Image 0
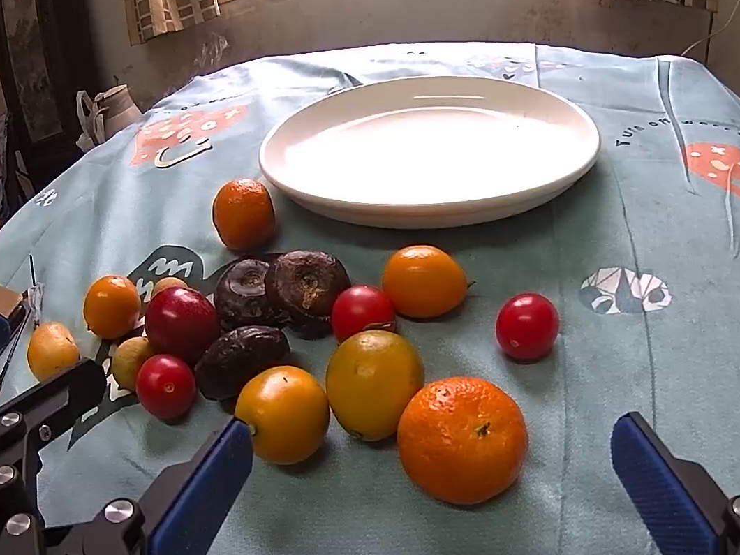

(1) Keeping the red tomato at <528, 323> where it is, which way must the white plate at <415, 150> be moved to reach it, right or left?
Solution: Right.
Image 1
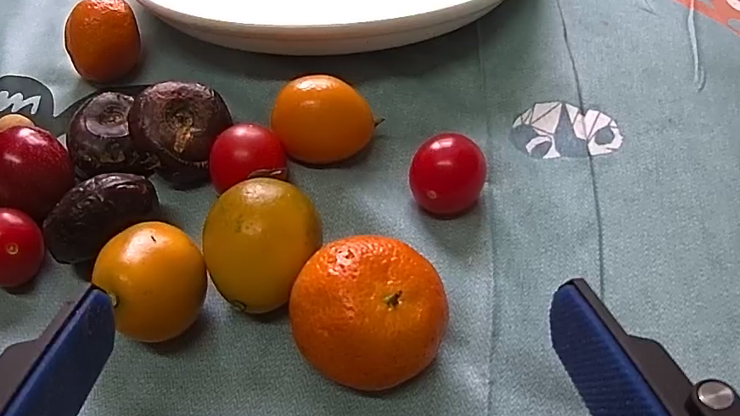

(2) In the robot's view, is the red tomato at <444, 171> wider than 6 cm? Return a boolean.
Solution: False
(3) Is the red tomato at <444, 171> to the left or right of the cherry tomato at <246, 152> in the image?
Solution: Right.
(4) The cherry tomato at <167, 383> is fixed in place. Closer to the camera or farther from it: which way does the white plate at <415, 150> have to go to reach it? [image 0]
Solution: Closer.
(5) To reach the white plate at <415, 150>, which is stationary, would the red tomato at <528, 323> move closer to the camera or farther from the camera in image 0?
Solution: Farther.
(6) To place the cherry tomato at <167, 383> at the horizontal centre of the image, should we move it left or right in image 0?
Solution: Right.
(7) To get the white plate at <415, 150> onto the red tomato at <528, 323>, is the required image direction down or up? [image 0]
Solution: Down.
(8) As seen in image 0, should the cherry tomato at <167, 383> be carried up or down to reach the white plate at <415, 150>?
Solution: Up.
